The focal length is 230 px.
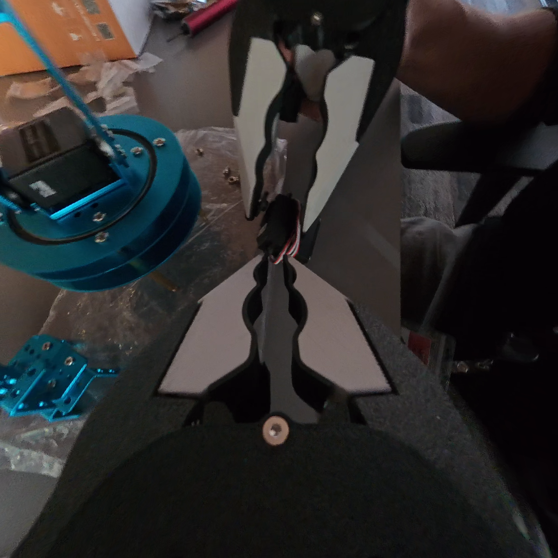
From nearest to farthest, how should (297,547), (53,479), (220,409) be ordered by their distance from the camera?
(297,547)
(220,409)
(53,479)

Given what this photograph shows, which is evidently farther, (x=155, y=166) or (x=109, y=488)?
(x=155, y=166)

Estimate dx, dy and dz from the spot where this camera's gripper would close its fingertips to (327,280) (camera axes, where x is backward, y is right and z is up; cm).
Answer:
(-3.0, 3.8, -1.6)

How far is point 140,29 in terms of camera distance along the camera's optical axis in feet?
1.134

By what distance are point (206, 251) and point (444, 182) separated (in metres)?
1.352

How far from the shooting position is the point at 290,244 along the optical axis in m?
0.167

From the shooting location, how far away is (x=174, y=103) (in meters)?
0.291

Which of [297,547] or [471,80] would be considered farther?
[471,80]

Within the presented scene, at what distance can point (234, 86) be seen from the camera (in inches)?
5.65

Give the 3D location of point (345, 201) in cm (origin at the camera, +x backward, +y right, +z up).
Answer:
(-21.1, 6.0, 7.0)

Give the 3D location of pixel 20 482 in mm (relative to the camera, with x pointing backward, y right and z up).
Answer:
(-146, -161, -127)

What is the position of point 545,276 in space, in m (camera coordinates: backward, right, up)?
(-0.212, 0.241, 0.002)

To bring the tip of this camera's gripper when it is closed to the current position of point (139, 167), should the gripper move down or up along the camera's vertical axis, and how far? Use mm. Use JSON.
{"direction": "up", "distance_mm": 53}

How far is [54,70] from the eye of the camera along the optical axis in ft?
0.305

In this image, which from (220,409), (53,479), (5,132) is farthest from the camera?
(53,479)

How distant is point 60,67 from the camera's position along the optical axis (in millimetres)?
346

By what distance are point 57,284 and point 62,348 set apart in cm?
4.4

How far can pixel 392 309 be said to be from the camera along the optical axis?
16.9 cm

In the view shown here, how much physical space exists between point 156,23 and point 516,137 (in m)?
0.562

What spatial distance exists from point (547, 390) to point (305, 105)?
0.309m

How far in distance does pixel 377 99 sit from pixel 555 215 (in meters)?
0.218

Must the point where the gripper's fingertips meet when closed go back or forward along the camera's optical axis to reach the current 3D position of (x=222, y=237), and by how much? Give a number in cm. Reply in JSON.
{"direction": "forward", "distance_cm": 5.3}

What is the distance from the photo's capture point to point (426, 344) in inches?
11.44

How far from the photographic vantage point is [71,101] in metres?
0.305

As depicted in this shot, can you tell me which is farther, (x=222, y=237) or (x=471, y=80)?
(x=471, y=80)

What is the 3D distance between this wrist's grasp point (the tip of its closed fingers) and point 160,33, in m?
0.466

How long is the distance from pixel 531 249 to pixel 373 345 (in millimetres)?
276
